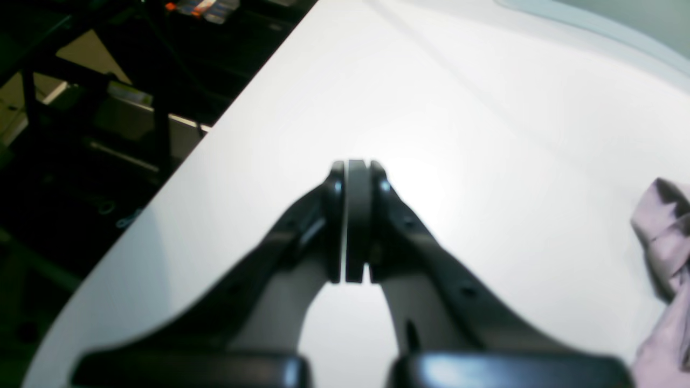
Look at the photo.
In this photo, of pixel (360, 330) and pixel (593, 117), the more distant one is pixel (593, 117).
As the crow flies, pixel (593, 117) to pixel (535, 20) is 25.6 cm.
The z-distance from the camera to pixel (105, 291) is 26.9 cm.
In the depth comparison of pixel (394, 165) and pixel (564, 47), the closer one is pixel (394, 165).
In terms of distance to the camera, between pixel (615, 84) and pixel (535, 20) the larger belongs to pixel (535, 20).
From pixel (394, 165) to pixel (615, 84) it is 38.1 cm.
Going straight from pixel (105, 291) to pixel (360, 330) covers 23.8 cm.
